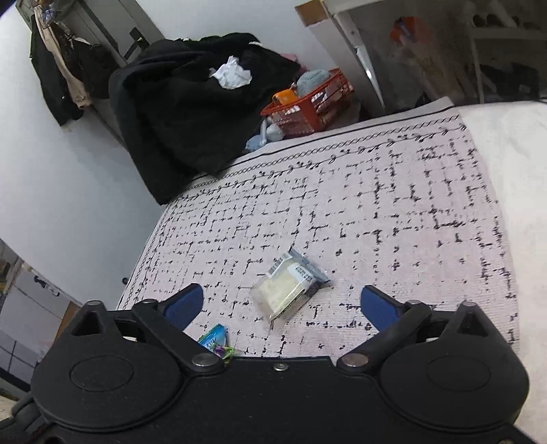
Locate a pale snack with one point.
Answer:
[291,287]

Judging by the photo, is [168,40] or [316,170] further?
[168,40]

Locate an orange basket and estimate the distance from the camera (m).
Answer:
(308,106), 0.411 m

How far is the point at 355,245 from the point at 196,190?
0.399 meters

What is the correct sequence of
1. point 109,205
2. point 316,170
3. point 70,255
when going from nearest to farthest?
point 316,170
point 70,255
point 109,205

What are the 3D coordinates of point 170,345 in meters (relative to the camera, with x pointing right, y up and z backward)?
(-0.031, -0.034, -0.061)

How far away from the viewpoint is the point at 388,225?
24.1 cm

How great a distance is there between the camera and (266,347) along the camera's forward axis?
23.2 centimetres

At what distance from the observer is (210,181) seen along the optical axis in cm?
51.7

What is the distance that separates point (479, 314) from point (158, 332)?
0.358ft

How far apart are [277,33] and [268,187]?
0.584 m

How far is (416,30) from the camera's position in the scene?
1.316 feet

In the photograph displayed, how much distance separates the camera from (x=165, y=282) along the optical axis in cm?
39.9

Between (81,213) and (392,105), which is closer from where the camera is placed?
(392,105)

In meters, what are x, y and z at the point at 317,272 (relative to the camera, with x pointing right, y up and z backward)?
(0.035, -0.045, -0.243)

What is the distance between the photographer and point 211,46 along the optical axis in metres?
0.518

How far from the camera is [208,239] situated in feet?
1.318

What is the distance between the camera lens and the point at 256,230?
353 mm

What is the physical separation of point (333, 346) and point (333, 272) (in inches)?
2.97
